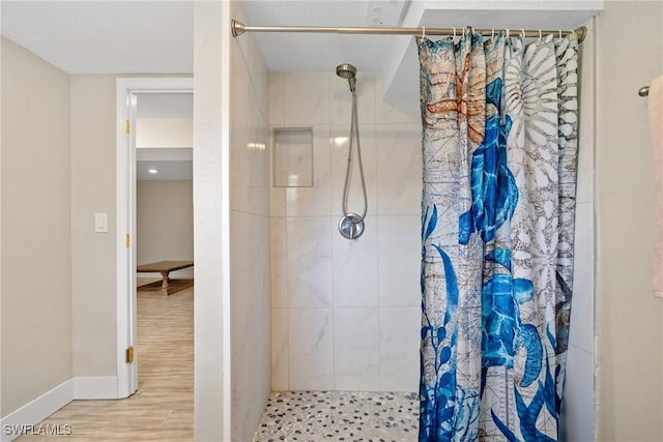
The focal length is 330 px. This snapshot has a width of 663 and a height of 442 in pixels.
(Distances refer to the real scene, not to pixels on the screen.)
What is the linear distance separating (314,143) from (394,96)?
574mm

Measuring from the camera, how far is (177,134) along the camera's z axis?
159 inches

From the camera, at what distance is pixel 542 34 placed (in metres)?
1.30

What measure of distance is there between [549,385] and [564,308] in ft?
0.99

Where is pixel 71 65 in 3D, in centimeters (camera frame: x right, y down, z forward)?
(-158, -95, 203)

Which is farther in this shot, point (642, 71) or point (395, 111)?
point (395, 111)

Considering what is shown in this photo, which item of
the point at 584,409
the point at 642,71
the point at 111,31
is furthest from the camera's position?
the point at 111,31

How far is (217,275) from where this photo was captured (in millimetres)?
1212

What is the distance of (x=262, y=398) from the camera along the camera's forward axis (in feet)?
6.05

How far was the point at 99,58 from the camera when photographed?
6.40 ft

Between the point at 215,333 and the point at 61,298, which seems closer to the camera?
the point at 215,333

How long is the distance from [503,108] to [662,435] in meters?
1.18

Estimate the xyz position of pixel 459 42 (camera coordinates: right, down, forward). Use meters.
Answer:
(0.50, -0.69, 1.29)

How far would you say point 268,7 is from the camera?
1.50m

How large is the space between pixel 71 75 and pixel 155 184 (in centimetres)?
552

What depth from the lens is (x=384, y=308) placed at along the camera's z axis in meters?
2.14

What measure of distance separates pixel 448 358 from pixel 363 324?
909 mm

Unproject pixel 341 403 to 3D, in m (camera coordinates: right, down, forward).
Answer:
(0.06, 1.08, 1.97)

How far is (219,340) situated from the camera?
121cm

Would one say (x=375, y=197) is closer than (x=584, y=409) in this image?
No

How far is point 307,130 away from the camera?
2.20m

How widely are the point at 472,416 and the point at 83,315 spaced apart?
7.57 ft

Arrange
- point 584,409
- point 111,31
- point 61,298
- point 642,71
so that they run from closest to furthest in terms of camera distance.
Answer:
1. point 642,71
2. point 584,409
3. point 111,31
4. point 61,298
